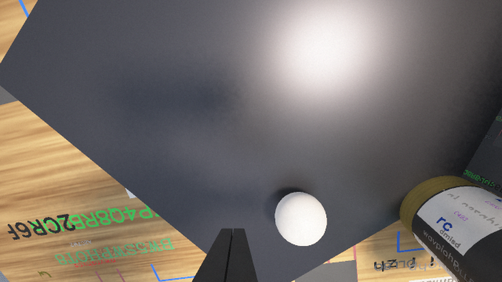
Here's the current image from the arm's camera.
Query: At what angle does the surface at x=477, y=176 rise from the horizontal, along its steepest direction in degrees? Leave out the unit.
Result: 90
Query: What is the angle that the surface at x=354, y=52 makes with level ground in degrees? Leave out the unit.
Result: 0
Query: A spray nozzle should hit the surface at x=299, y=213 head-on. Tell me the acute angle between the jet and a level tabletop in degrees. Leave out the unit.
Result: 40
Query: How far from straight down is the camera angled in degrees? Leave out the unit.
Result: 19
